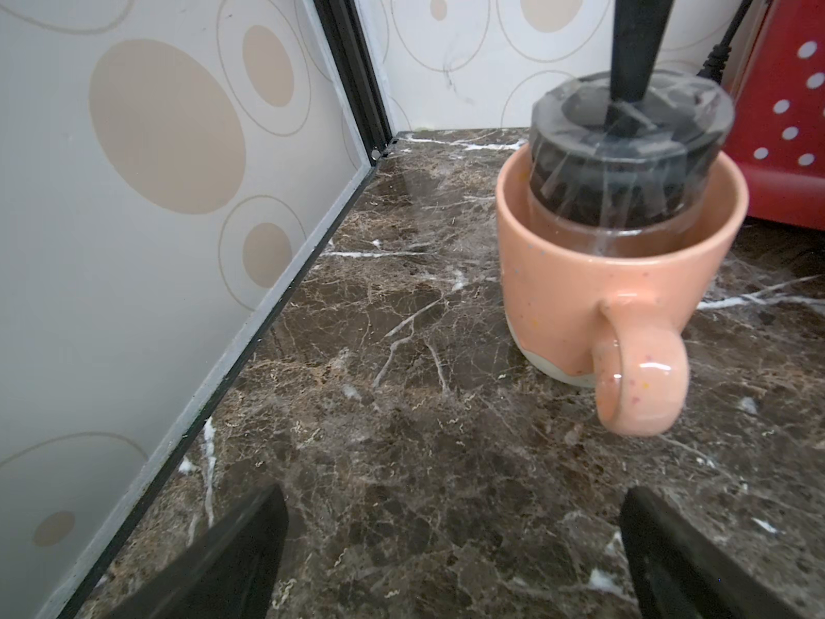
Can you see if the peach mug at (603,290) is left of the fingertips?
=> no
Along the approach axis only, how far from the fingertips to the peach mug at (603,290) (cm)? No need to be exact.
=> 4cm
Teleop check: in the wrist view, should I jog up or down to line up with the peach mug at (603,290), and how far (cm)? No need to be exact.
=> 4cm up
